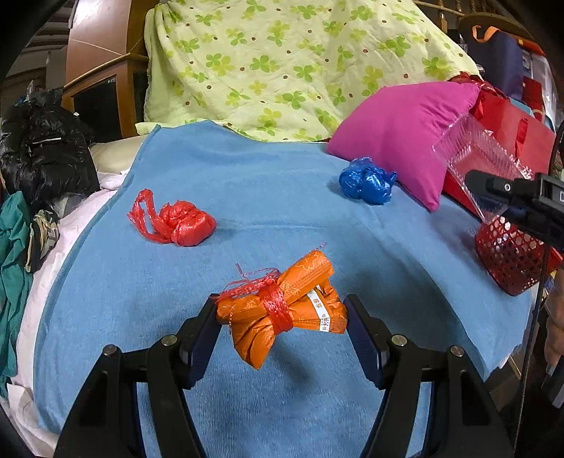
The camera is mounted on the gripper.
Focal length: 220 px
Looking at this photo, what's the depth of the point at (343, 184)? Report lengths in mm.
372 mm
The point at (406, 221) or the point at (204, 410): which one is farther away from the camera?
the point at (406, 221)
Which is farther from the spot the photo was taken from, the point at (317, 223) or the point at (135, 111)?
the point at (135, 111)
